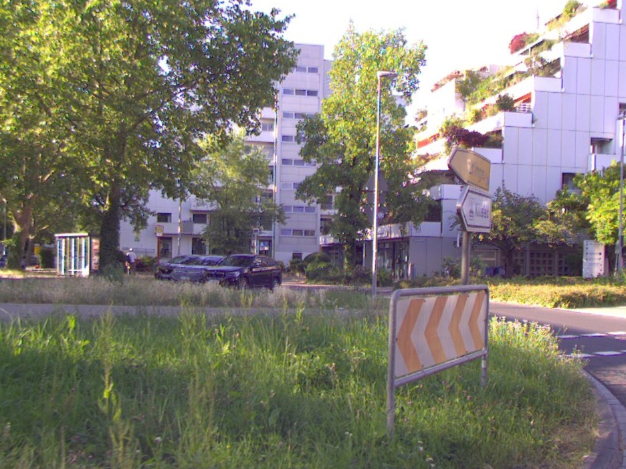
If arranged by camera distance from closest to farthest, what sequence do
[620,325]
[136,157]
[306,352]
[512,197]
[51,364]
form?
[51,364]
[306,352]
[620,325]
[136,157]
[512,197]

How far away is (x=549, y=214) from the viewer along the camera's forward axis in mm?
43512

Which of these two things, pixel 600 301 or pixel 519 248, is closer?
pixel 600 301

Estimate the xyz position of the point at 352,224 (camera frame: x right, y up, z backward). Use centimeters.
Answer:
(267, 60, -4528)

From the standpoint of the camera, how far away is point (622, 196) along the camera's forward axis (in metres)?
43.1

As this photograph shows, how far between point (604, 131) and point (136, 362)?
174 ft

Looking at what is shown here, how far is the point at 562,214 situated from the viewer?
45535mm

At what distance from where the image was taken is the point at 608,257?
1741 inches

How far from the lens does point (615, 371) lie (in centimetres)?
908

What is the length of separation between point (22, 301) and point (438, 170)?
128 feet

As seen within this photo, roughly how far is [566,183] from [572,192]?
76 centimetres

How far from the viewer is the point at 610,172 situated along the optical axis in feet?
157

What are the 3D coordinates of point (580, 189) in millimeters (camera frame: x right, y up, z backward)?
(20121, 3217, -50956)

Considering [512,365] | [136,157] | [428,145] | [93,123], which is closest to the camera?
[512,365]

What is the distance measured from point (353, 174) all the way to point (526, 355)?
38.0m

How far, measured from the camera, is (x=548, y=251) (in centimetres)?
5152

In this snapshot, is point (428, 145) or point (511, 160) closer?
point (511, 160)

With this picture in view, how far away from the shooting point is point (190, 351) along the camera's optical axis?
6009 mm

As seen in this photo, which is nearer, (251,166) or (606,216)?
(606,216)

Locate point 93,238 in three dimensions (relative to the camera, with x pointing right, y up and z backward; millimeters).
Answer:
(-12600, -244, -37801)

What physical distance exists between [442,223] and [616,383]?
41.7 m

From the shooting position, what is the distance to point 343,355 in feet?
22.1

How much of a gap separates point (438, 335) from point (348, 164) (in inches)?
1653
